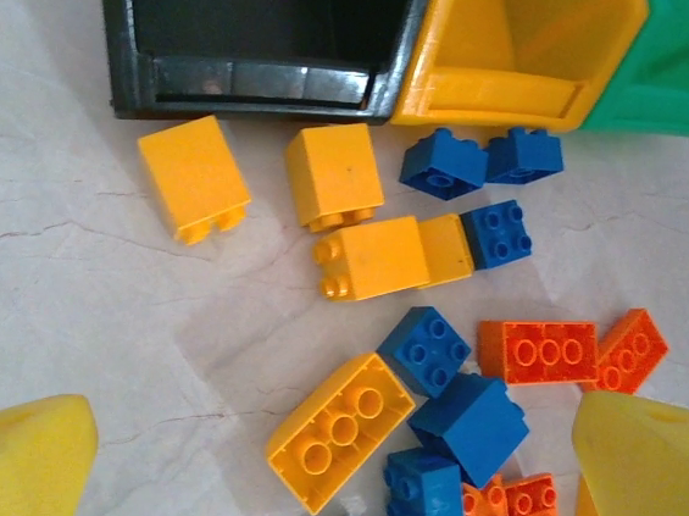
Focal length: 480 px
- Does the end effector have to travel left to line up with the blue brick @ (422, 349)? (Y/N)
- N
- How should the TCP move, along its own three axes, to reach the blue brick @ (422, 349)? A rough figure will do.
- 2 inches to the right / 3 inches down / 4 inches forward
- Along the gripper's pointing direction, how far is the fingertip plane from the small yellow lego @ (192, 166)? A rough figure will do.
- about 4 inches
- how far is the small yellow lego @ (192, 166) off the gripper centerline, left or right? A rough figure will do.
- 2 inches to the left
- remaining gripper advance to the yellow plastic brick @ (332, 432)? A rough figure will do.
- about 3 inches
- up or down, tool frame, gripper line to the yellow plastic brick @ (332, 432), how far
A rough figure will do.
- 4 inches down
